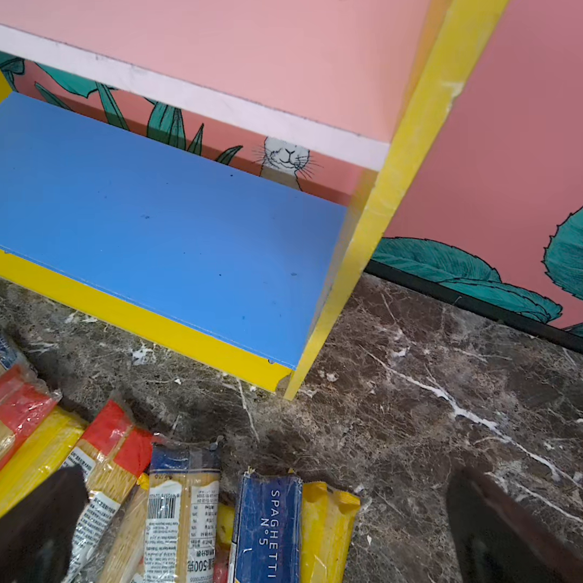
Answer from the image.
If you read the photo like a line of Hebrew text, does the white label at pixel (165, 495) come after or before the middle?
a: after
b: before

a

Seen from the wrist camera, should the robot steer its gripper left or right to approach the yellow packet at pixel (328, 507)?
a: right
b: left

a

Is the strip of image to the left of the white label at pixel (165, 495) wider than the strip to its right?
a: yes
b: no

b

